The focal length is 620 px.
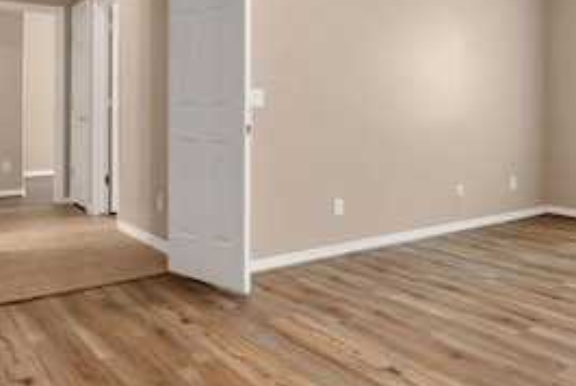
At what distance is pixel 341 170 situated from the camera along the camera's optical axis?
4761 mm

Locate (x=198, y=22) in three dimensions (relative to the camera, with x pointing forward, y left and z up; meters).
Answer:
(4.13, 0.54, 1.11)

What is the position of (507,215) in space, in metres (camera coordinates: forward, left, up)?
(5.81, -2.15, -0.24)

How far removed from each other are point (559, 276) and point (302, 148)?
2002 millimetres

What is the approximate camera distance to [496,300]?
3.49 m

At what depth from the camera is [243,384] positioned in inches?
108

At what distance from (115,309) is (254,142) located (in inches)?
50.2

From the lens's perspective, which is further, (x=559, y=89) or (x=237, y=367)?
(x=559, y=89)

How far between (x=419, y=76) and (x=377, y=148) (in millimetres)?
756

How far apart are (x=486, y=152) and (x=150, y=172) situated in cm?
291

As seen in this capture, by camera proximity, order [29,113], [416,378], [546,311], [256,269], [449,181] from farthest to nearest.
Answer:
[29,113] → [449,181] → [256,269] → [546,311] → [416,378]

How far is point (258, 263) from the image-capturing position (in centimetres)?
444

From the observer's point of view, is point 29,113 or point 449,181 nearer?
point 449,181

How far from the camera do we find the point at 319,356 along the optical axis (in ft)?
9.67

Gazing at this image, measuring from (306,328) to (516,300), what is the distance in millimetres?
1202

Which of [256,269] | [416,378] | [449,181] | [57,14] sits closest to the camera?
[416,378]

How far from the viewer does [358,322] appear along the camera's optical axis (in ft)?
11.0

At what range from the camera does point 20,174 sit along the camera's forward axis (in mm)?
8797

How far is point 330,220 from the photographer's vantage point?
4.75 m

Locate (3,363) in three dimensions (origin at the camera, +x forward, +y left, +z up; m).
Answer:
(3.21, 1.16, -0.70)

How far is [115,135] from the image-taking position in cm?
629

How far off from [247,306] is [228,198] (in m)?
0.66

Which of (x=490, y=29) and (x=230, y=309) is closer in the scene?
(x=230, y=309)
